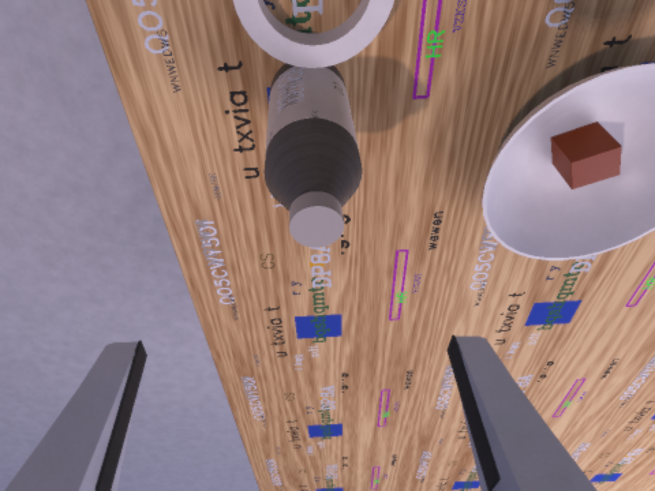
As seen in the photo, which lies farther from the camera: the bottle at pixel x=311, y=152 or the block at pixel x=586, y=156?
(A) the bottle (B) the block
(B) the block

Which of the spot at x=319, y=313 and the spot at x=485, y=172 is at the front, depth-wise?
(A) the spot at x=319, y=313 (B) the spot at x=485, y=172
(B) the spot at x=485, y=172

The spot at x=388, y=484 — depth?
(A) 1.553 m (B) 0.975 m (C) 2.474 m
(B) 0.975 m

